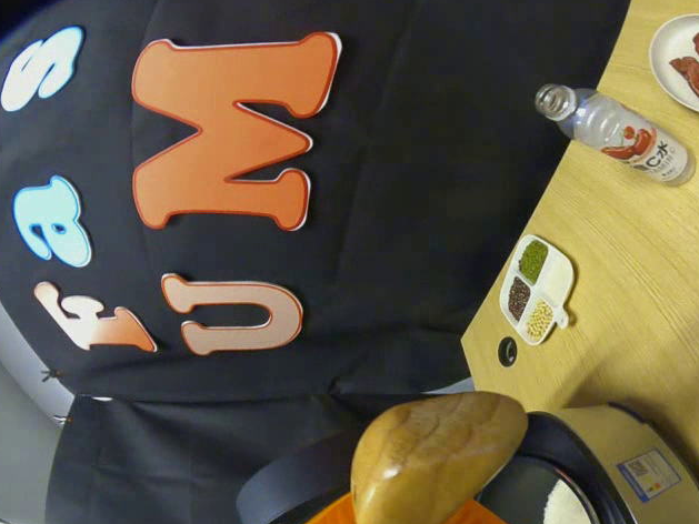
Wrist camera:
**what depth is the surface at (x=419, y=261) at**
Roughly 682 millimeters.

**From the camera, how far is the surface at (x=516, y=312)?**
Roughly 579 millimeters.

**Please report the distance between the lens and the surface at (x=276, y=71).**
Roughly 423 millimeters.

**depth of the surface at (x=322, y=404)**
Roughly 1011 millimeters.

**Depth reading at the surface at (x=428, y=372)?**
Roughly 981 millimeters.

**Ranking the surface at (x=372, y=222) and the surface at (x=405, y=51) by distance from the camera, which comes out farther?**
The surface at (x=372, y=222).

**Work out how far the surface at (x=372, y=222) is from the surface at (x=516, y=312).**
Roughly 311 millimeters.

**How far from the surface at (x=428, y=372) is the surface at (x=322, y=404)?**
Roughly 345 millimeters.

